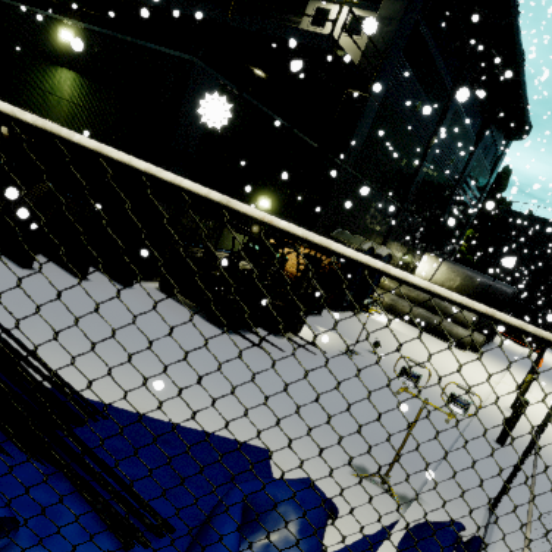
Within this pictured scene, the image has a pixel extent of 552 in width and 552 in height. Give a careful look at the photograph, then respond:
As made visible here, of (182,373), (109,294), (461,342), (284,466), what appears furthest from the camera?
(461,342)

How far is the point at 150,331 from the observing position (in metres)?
8.92

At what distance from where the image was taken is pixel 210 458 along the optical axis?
18.0 feet

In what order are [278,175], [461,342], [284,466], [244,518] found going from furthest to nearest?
[461,342]
[278,175]
[284,466]
[244,518]

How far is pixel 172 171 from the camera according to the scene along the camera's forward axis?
37.3 ft

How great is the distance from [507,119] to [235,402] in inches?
1349

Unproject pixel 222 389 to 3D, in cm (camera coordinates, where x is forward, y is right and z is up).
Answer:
(764, -88, -192)

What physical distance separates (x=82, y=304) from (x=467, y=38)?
2145 cm

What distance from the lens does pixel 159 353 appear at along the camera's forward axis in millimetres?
8093

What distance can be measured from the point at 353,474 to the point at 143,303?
5982mm

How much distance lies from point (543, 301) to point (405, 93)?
40.6m

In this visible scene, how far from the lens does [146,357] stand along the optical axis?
7.72 metres

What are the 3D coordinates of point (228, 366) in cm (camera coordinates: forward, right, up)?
(871, -88, -174)

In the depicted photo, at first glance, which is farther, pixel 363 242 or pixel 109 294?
pixel 363 242

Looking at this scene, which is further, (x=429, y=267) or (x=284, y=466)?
(x=429, y=267)

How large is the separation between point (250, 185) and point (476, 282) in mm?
18141

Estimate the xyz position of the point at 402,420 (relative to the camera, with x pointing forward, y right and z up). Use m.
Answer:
(9.51, 2.69, -3.09)

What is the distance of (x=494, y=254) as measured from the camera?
55859 mm

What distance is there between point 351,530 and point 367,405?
14.6 feet

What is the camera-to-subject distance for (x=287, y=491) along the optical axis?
4627 millimetres

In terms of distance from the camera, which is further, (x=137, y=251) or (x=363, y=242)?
(x=363, y=242)

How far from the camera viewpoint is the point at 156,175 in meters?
1.49

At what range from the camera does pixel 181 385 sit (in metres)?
7.22
